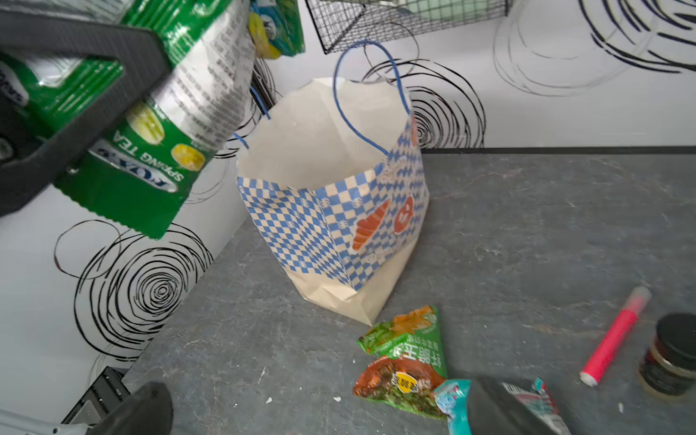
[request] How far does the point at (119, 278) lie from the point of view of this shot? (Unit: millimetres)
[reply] 677 millimetres
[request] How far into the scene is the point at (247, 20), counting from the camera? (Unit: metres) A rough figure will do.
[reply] 0.12 metres
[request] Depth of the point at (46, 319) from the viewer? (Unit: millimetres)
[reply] 579 millimetres
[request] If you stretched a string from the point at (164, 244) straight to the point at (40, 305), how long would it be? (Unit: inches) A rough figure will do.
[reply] 10 inches
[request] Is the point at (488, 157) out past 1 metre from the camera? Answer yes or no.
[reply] no
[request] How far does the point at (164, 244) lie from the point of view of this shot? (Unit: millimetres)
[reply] 750 millimetres
